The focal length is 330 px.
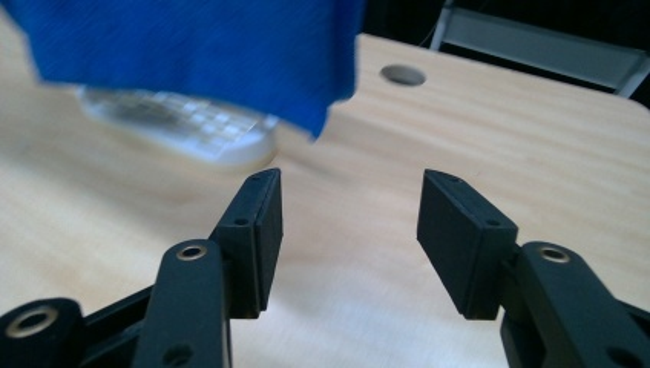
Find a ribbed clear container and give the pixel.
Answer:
(180, 126)

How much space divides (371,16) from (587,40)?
0.859 meters

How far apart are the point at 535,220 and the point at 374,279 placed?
12.6 cm

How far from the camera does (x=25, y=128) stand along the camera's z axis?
25.7 cm

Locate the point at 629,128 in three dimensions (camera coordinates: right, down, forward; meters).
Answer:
(0.294, -0.054, 0.319)

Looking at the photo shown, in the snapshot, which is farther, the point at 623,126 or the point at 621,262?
the point at 623,126

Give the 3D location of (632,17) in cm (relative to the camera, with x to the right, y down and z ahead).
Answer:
(129.0, -69.6, 139.4)

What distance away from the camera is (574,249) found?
0.689ft

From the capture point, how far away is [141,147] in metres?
0.246

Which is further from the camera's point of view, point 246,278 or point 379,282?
point 379,282

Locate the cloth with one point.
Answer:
[190, 52]

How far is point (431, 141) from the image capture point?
27.9cm

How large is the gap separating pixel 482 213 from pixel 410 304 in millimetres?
115

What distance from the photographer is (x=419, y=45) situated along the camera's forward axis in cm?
185.5

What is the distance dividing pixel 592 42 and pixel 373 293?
1570 millimetres

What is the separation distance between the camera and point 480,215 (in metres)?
0.077

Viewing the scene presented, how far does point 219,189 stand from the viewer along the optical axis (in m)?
0.225

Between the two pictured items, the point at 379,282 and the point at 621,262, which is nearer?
the point at 379,282

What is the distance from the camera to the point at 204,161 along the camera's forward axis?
0.227m
